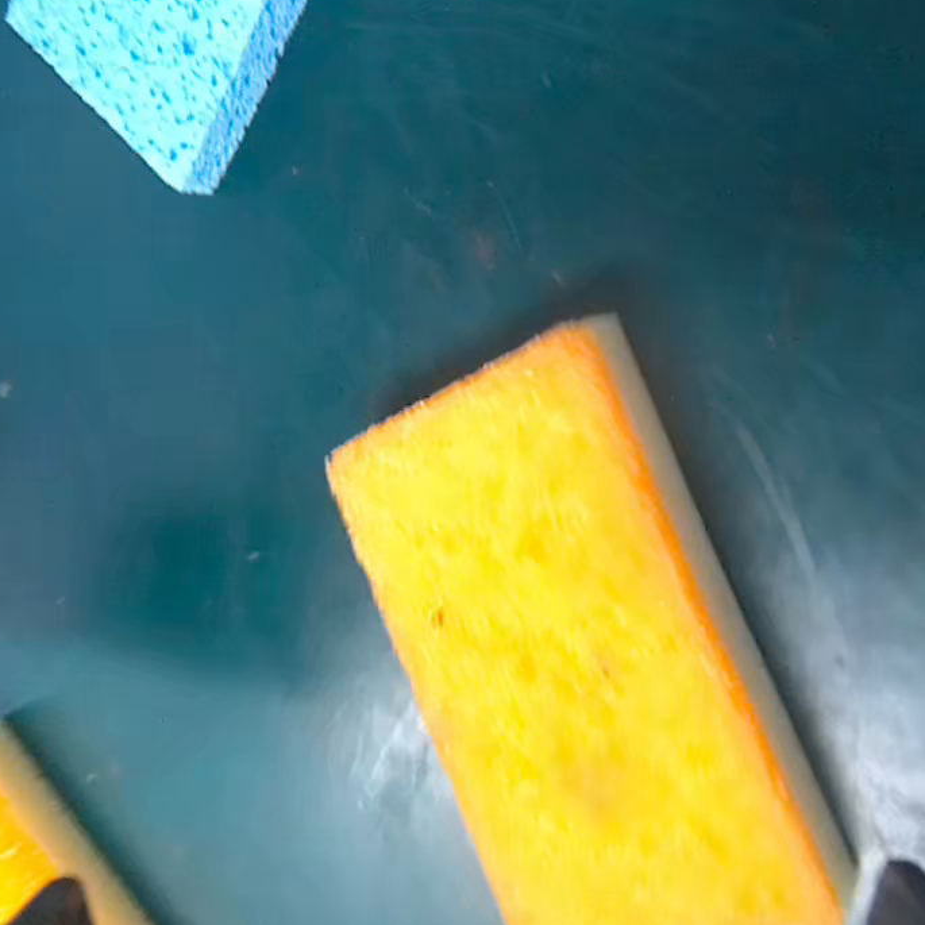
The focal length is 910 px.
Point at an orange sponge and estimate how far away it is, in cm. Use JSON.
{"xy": [571, 651], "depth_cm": 18.5}
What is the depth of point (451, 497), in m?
0.193
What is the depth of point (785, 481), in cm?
18.2
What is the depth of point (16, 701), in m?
0.296
